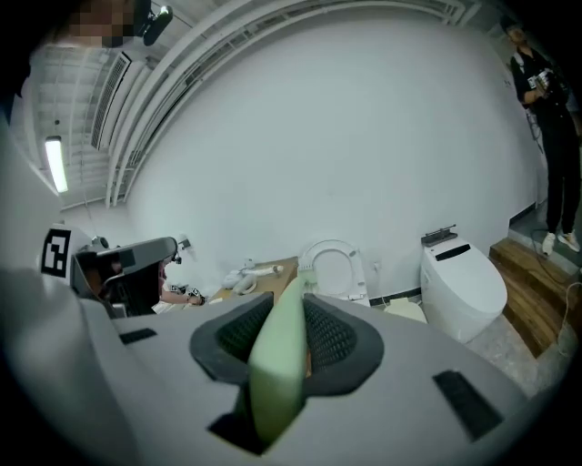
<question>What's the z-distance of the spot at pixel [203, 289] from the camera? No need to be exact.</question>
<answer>164 centimetres</answer>
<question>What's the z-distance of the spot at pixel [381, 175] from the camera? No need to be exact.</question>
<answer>76 centimetres</answer>
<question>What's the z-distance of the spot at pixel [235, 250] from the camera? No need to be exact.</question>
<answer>126 centimetres</answer>
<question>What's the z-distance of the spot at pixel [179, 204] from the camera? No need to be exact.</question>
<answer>135 centimetres</answer>
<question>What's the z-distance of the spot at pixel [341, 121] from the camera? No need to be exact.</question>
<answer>73 centimetres</answer>
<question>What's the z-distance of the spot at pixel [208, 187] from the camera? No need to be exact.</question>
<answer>116 centimetres</answer>
